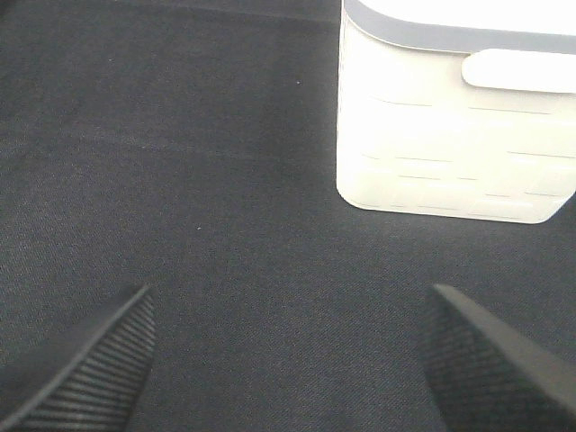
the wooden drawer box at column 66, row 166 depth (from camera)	Not in this picture
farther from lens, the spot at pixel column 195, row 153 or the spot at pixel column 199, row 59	The spot at pixel column 199, row 59
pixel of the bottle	Can't see any bottle
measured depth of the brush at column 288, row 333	Not in the image
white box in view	Yes
